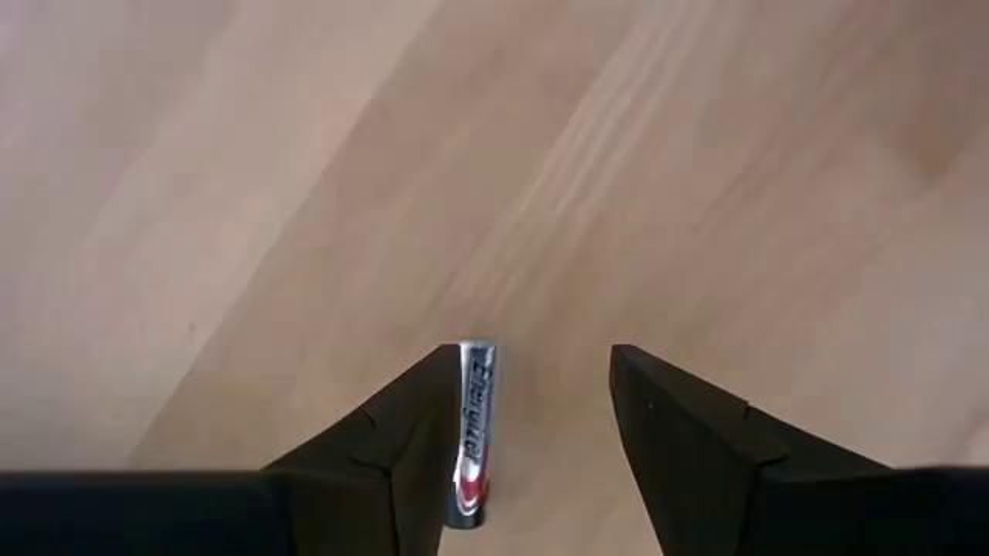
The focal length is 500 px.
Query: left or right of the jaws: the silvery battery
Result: Left.
